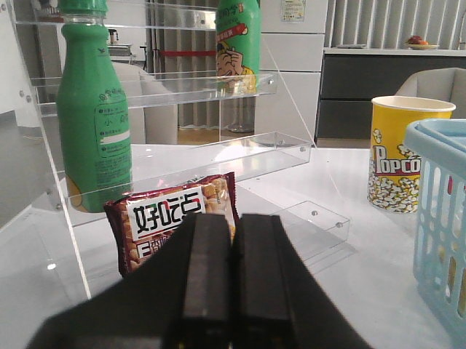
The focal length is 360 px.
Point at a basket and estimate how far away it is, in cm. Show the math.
Pixel: (440, 217)
Endpoints: (435, 119), (435, 313)
Apparent size = 313 − 119 = 194 px
True size ≈ 20.6 cm
Distance = focal length × true size / apparent size = 360 × 20.6 / 194 = 38.2 cm
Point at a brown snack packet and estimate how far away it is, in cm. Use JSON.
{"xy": [175, 217], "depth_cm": 35.4}
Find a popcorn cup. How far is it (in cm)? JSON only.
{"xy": [404, 157], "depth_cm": 55.5}
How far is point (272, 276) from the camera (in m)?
0.08
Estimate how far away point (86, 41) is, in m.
0.33
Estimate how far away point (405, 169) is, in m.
0.56
